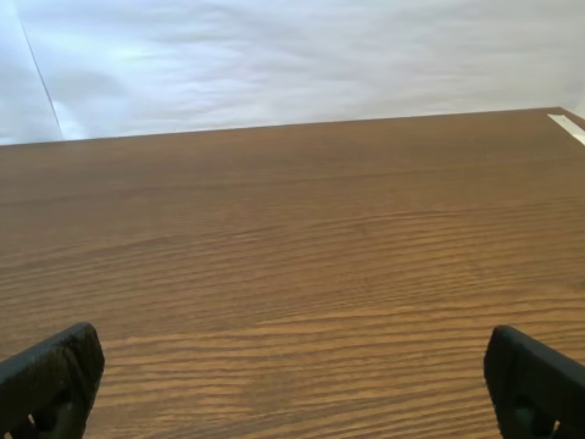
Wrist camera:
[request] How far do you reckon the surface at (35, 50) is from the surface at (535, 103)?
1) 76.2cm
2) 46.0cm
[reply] 1)
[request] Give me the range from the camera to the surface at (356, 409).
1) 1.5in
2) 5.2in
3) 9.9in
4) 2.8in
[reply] 3)
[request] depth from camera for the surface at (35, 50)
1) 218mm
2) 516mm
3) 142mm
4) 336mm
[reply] 2)
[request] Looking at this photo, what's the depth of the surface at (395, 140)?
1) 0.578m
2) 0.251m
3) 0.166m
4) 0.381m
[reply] 1)
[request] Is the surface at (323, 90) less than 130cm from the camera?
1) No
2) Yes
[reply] 2)
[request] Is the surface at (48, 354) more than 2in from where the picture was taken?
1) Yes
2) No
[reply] 1)
